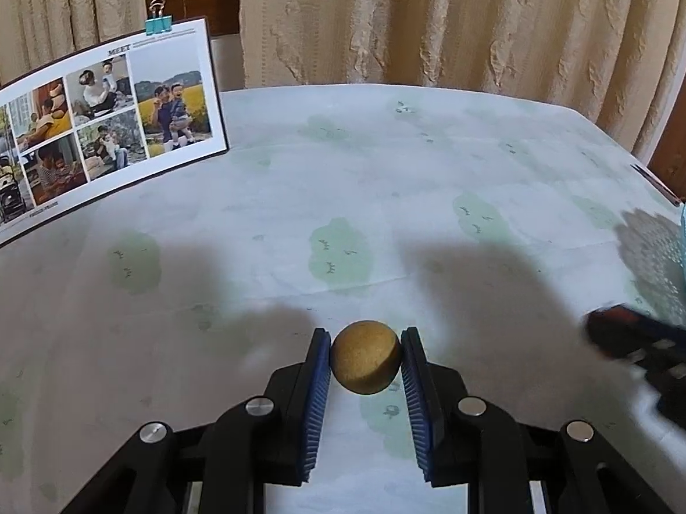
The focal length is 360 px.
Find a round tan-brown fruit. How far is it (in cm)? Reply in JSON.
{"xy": [365, 356], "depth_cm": 11.0}
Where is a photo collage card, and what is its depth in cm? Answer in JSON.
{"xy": [85, 129], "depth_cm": 24.1}
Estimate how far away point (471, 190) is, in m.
0.321
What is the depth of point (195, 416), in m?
0.156
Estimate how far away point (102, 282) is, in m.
0.208
